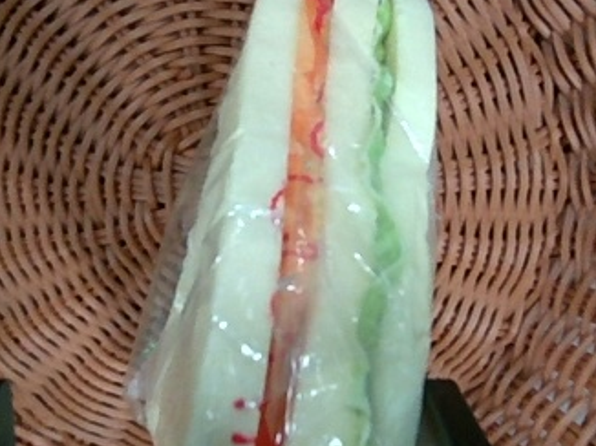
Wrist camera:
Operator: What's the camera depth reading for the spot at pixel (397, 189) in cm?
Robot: 16.8 centimeters
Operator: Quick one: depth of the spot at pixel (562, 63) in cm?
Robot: 20.9 centimeters
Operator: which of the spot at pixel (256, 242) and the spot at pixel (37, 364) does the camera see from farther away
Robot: the spot at pixel (37, 364)
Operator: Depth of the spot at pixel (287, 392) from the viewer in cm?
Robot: 14.0 centimeters
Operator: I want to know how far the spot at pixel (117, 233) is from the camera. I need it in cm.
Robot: 23.9 centimeters
